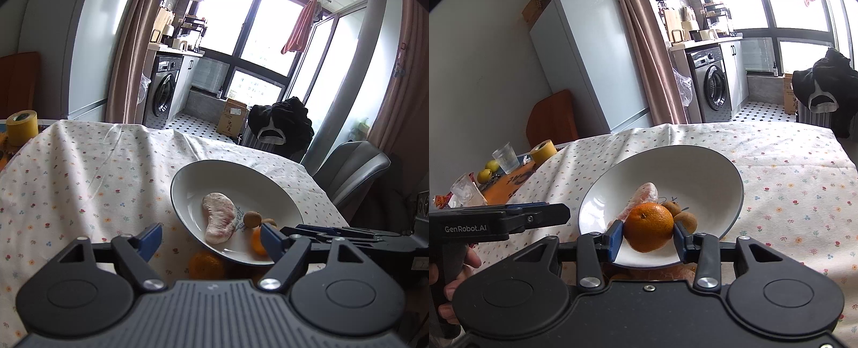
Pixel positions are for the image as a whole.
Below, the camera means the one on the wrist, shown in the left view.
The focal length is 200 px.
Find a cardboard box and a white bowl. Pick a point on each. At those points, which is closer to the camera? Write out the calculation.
Cardboard box: at (232, 116), depth ≈ 241.3 cm
White bowl: at (185, 171), depth ≈ 30.0 cm
Comparison: 30.0 < 241.3
Answer: white bowl
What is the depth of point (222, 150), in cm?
48.4
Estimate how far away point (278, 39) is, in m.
2.101
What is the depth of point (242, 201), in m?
0.336
